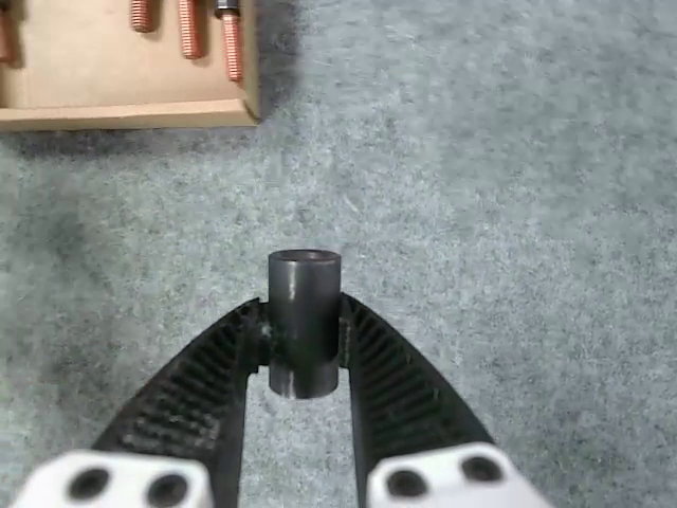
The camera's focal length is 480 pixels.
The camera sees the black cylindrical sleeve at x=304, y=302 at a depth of twelve centimetres.
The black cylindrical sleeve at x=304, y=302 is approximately two centimetres in width.
